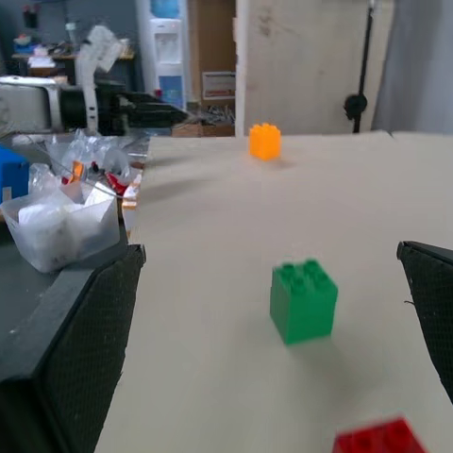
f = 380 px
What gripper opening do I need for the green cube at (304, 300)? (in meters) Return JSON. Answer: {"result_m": 0.045}
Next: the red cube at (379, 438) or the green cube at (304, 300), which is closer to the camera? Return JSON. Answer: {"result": "red cube"}
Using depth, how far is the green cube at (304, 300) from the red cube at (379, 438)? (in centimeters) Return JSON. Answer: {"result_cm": 9.2}
